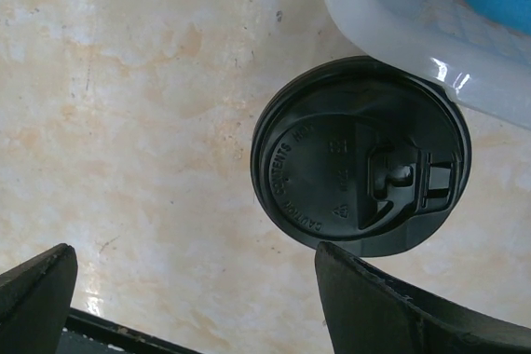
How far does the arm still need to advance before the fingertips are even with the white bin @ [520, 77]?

33 mm in the pointing direction.

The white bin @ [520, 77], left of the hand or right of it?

For the white bin @ [520, 77], it's right.

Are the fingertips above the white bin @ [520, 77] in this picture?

No.

